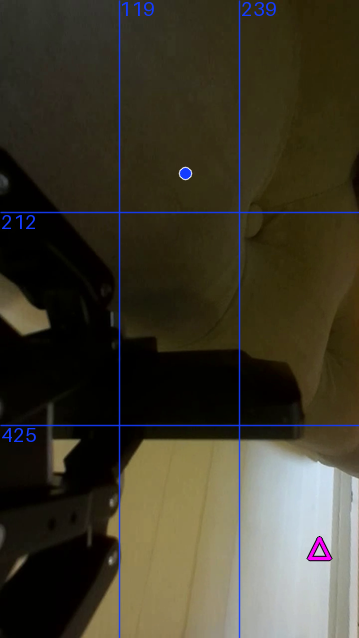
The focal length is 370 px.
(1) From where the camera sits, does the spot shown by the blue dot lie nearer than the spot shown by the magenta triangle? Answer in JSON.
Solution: {"value": true}
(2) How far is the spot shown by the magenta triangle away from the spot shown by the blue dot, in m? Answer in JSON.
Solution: {"value_m": 0.785}
